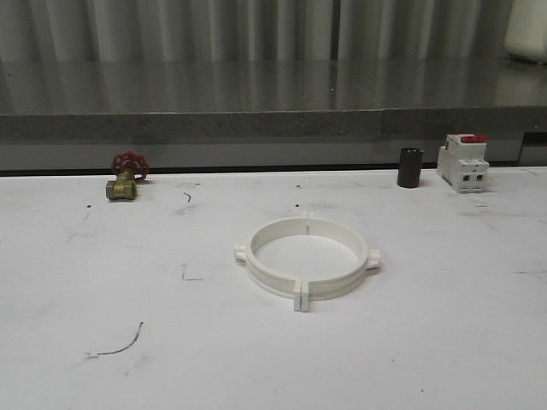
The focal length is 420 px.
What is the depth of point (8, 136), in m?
0.628
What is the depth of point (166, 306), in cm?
36.7
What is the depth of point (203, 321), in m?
0.351
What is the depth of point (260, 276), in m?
0.389
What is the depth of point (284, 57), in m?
1.198
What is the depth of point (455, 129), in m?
0.629
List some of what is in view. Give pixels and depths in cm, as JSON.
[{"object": "grey stone countertop", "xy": [325, 99], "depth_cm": 125.1}, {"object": "white object on countertop", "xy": [526, 38], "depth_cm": 101.4}, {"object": "brass valve red handle", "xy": [132, 166], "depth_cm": 59.9}, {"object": "black cylindrical capacitor", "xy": [410, 160], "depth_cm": 57.4}]
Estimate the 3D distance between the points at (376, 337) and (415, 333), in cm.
3.2
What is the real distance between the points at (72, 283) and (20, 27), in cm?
112.4
